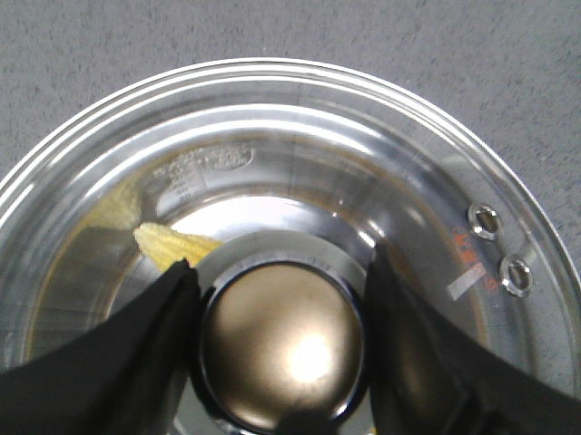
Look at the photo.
When you look at this picture and think about how far things are from the camera, which would you say is nearer, point 174,172 or point 547,176?
Answer: point 174,172
Which is the more faraway one, point 298,320 or point 73,269?
Answer: point 73,269
Tell me how far into the scene point 208,241 sits, measured from the camera. Use centimeters.
Answer: 27.3
Find the depth of point 473,400. Use centimeters.
Answer: 6.7
How far from the camera would you say point 402,415 is in centimeters?
Answer: 9.0
